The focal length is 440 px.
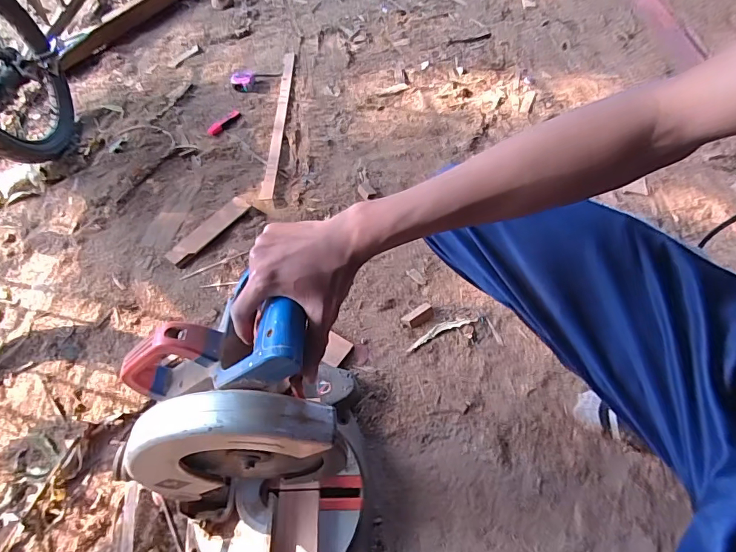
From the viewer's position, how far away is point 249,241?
2.897 feet

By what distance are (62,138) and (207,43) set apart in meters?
0.549

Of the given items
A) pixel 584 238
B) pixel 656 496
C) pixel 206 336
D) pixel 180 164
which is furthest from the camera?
pixel 180 164

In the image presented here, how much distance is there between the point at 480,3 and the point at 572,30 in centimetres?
30.6

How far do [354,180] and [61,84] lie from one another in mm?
868

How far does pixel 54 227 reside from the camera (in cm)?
94.7

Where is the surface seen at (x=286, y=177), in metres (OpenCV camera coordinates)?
(-0.192, -0.230, 1.000)

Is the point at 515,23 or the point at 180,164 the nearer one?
the point at 180,164

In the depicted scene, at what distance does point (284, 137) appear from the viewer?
107.7cm

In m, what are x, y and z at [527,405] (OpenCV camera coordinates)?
(0.238, 0.196, 0.686)

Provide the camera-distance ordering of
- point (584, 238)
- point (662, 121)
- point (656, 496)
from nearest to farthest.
point (662, 121) → point (584, 238) → point (656, 496)

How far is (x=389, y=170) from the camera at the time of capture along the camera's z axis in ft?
3.301

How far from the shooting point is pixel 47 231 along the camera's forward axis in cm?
94.3

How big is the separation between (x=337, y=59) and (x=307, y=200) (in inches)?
23.65

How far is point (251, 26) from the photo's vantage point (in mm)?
1423

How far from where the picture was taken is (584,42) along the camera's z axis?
4.269 feet

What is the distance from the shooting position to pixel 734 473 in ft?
1.282

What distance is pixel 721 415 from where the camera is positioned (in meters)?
0.405

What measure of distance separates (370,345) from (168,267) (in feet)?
1.489

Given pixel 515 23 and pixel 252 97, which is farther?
pixel 515 23

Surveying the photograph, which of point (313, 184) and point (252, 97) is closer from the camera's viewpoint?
point (313, 184)

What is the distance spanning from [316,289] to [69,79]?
147.3 cm

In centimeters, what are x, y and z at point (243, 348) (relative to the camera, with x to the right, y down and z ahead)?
(-12.3, 7.1, 41.5)
